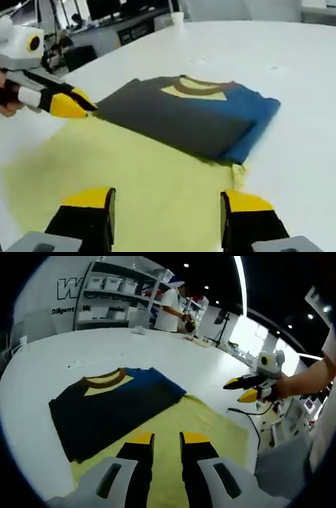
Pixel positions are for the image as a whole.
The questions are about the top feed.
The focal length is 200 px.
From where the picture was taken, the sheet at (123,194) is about 23.9 cm away.
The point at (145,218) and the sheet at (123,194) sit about 4.7 cm from each other.
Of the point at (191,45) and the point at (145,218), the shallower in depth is the point at (145,218).
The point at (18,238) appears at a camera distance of 19.0 cm.
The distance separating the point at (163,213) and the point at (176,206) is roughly 1.6 cm.
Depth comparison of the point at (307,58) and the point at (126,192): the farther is the point at (307,58).
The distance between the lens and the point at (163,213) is 20.9 cm.
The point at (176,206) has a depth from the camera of 21.2 cm.
